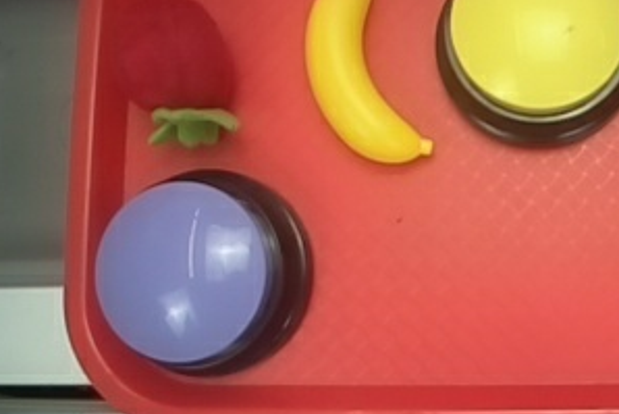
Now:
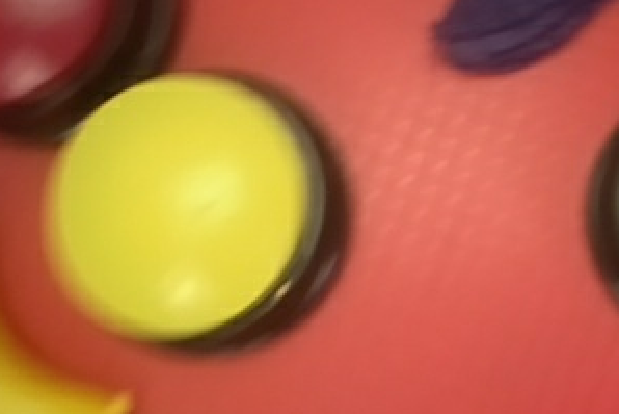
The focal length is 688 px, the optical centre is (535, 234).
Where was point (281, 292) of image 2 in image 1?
[570, 114]
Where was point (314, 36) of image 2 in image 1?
out of view
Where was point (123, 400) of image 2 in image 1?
[427, 145]
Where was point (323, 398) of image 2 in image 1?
[559, 204]
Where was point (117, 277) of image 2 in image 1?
[484, 54]
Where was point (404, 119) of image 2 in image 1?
out of view
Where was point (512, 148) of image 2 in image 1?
out of view
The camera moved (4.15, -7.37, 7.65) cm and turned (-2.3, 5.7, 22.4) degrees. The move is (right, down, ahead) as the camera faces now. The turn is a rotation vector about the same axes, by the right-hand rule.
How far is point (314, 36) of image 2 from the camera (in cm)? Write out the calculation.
Same point in image 1: out of view, so can't triangulate
Estimated depth ≈ 22.5 cm
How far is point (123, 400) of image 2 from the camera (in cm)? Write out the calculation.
Same point in image 1: (427, 145)
Lens distortion: too large to triangulate
Estimated depth ≈ 20.6 cm
